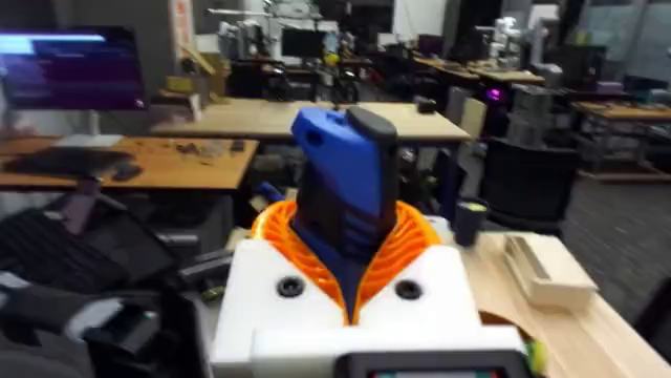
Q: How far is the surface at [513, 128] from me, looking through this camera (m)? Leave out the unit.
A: 4.1
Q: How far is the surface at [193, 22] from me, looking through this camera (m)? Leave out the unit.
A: 4.3
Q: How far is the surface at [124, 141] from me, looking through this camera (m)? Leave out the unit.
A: 2.0
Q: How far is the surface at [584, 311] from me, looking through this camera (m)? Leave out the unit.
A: 0.7
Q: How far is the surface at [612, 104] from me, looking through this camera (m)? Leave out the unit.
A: 4.0
